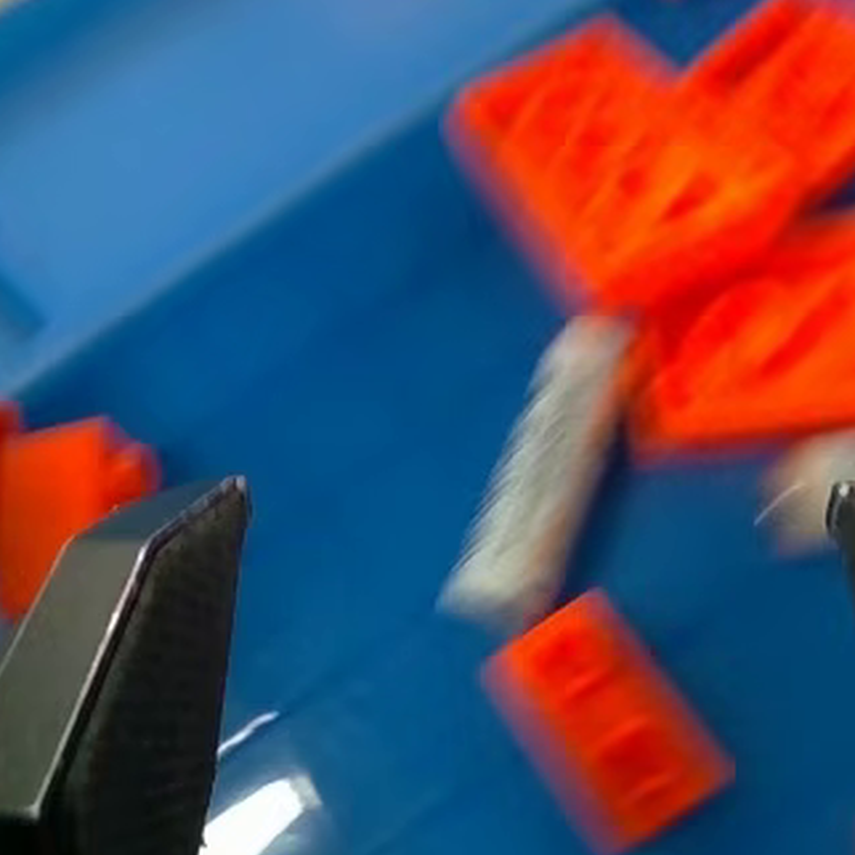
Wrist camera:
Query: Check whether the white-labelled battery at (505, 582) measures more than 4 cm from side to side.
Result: No.
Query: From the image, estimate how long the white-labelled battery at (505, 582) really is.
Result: 5.2 cm.
